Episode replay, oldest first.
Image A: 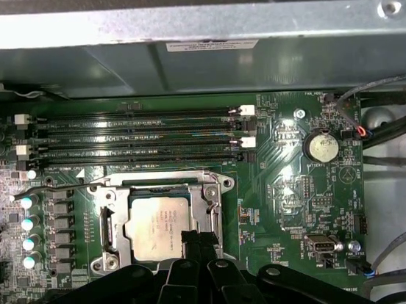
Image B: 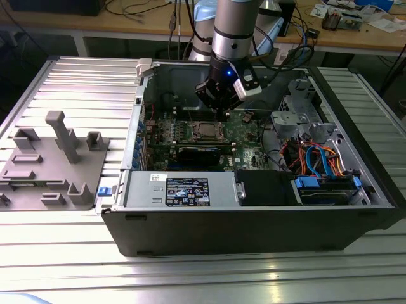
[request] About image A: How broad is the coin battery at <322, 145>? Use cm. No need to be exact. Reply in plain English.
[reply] The coin battery at <322, 145> measures 2 cm across.
